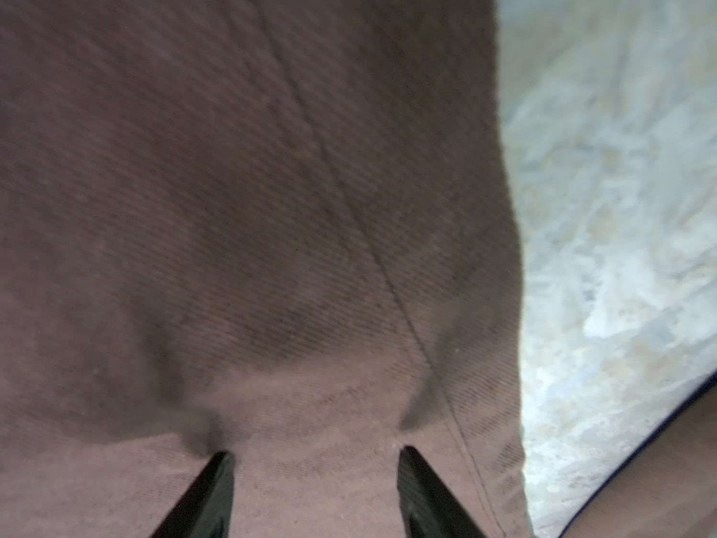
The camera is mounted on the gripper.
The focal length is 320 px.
- measured depth of the point at (614, 104): 0.07 m
- camera range to the point at (557, 417): 0.15 m
- farther from camera (the point at (544, 386) vs the point at (86, 405)): the point at (544, 386)
- viewer distance to the point at (438, 521): 0.07 m
- front-most of the point at (629, 363), the point at (201, 501): the point at (201, 501)
- point-to-point distance the point at (438, 521)–the point at (614, 104): 0.08 m
